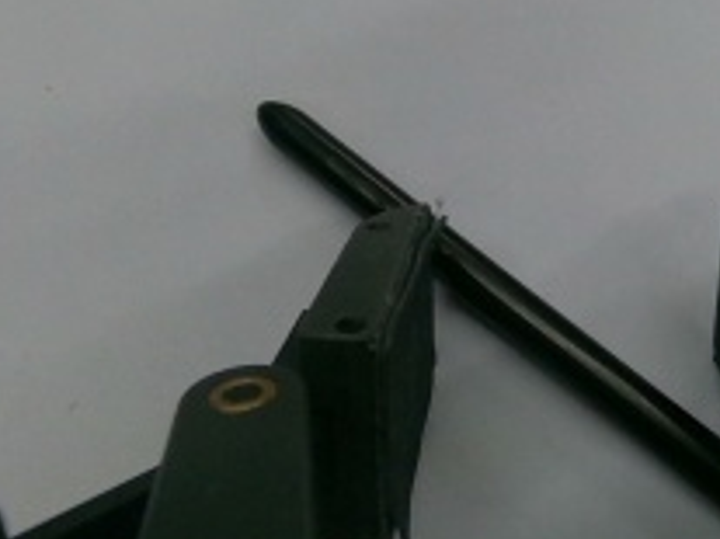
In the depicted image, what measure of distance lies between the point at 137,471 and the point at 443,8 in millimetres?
90

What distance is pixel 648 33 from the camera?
0.126 metres

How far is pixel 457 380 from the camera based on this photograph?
10.8 centimetres

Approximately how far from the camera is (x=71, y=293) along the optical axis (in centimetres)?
12.4

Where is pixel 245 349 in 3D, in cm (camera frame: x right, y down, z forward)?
(-1.6, 1.1, 11.6)

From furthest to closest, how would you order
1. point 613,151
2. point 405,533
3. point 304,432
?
point 613,151, point 405,533, point 304,432

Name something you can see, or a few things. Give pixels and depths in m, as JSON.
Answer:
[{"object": "slim black brush", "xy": [530, 318], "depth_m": 0.105}]

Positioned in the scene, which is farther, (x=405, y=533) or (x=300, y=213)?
(x=300, y=213)

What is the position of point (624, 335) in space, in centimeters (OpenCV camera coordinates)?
(3.8, 1.0, 10.6)

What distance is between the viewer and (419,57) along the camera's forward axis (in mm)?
132

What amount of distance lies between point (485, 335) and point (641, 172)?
0.037 metres

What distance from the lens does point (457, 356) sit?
4.31 inches

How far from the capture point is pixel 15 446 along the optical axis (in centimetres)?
11.6

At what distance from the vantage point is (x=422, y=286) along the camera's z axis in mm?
86

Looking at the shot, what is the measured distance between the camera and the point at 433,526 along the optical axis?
0.101 meters

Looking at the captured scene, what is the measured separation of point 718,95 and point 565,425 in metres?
0.062
